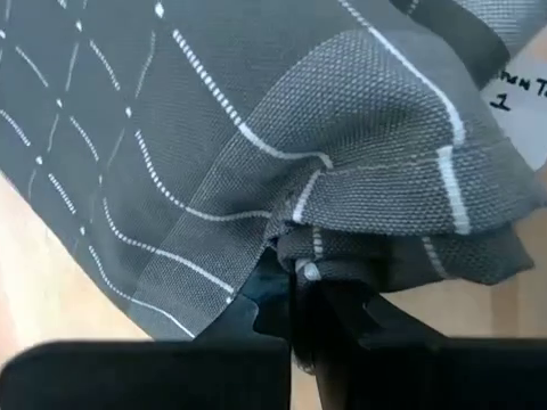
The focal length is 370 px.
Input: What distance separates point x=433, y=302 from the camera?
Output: 0.151 m
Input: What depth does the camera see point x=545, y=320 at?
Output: 0.142 m
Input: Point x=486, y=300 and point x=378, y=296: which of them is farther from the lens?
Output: point x=486, y=300
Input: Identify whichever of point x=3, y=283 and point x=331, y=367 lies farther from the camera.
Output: point x=3, y=283
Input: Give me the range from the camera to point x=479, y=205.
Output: 0.081 m
